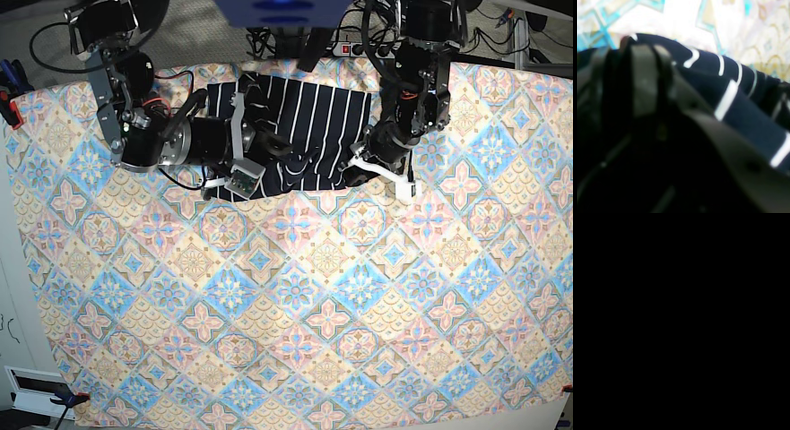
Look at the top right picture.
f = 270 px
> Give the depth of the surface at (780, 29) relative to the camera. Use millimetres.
Approximately 225 millimetres.
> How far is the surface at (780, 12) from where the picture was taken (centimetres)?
That's 22.1 centimetres.
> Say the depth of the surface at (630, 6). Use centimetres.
The camera is 11.2 centimetres from the surface at (630, 6).
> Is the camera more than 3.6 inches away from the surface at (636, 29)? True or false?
True.
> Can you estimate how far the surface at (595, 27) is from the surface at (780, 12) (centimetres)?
Around 16.8 centimetres.
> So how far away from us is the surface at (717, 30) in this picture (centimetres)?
Somewhere near 16.1 centimetres.
